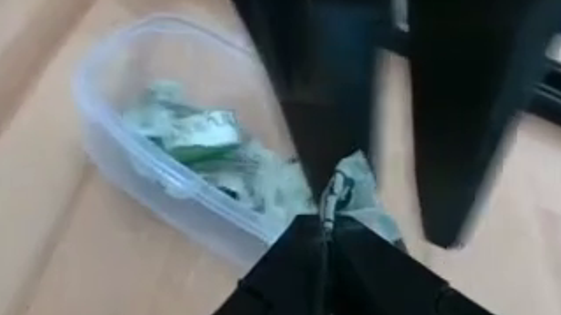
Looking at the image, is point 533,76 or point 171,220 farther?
point 171,220

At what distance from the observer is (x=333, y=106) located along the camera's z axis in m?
0.122

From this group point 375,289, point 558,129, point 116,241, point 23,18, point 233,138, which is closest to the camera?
point 375,289

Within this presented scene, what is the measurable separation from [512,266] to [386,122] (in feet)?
0.404

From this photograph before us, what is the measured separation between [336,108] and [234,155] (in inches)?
7.06

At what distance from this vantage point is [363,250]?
0.088 metres

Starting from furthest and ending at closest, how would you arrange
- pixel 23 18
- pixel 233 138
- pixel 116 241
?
pixel 23 18 → pixel 233 138 → pixel 116 241

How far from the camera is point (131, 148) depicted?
0.817 feet

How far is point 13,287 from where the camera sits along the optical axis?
22.6cm

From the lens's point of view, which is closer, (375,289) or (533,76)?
(375,289)

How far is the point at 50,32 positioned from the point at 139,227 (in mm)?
139

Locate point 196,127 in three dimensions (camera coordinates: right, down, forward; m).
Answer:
(-0.044, -0.016, 0.297)

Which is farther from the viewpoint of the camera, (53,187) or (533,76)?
(53,187)

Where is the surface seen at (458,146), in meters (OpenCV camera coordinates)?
(0.044, -0.003, 0.141)

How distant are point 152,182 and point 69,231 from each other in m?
0.042

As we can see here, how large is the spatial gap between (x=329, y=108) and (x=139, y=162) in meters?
0.151

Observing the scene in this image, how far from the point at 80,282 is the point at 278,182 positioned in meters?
0.108

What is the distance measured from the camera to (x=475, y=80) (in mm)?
137

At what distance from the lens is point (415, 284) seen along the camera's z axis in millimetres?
76

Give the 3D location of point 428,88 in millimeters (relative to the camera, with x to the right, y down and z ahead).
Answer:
(39, -18, 151)

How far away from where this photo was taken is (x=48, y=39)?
1.055 ft

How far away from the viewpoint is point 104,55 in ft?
0.873

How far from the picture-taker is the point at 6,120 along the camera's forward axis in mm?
275
